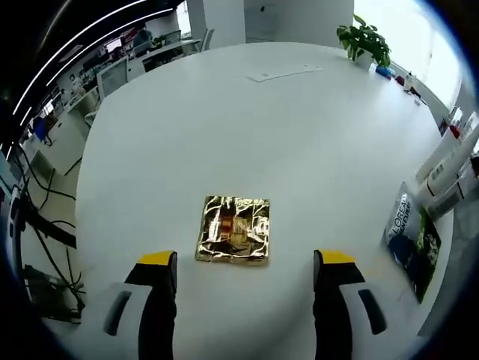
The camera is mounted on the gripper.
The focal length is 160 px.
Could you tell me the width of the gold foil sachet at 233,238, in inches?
around 2.5 inches
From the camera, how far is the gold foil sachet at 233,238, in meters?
around 0.132 meters
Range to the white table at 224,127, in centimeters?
around 21.7 centimeters
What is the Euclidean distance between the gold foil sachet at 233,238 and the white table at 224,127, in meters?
around 0.152 meters
